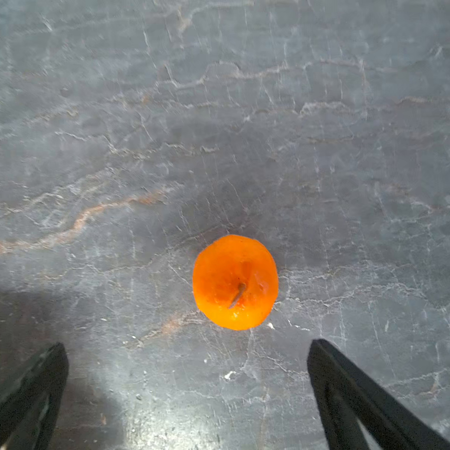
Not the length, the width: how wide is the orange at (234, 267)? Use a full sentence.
For the orange at (234, 267), the width is 57 mm.
